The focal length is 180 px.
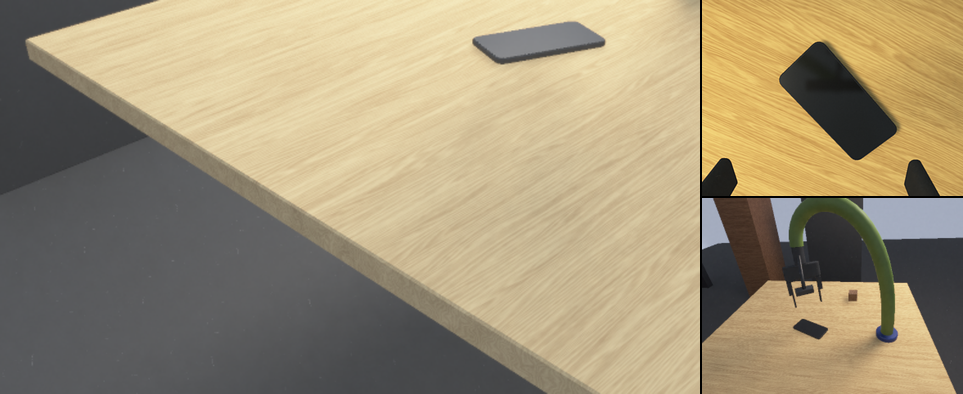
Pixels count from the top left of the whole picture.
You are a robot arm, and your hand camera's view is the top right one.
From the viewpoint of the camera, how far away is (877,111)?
235 mm

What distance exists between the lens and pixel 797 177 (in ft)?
0.91

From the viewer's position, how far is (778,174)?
27.6 centimetres

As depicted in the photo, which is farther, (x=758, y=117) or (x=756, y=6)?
(x=758, y=117)

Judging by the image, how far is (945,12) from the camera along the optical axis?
8.24 inches

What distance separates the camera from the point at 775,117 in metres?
0.25

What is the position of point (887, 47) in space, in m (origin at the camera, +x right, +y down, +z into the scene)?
(0.067, -0.062, 0.222)

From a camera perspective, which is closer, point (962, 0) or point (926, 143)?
point (962, 0)

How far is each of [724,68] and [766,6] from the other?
9.7cm

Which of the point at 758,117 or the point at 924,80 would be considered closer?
the point at 924,80

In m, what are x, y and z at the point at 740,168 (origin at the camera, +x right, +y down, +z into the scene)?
(-0.139, 0.107, 0.276)

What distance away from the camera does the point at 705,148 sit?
27.0cm

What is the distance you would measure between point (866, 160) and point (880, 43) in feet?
0.53

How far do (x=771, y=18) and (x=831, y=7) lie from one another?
7.4 centimetres

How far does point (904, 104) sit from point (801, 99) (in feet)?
0.44

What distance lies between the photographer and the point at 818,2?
21.2cm

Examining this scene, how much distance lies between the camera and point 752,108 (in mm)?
250
